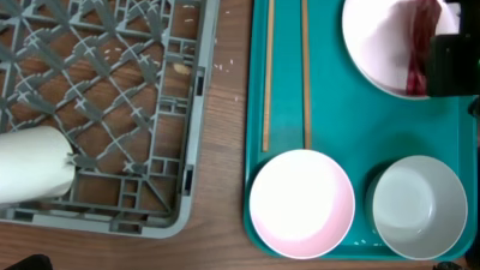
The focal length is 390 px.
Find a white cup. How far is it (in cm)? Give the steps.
Pixel: (11, 167)
Opposite edges: (5, 133), (17, 202)
Span in the image = √((17 − 5)² + (202 − 133)²) = 70 px
True span ≈ 6.4 cm
Depth = focal length × true span / span in the image = 390 × 6.4 / 70 = 35.7 cm
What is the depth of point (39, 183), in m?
0.36
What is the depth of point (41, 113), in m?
0.44
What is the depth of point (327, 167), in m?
0.45
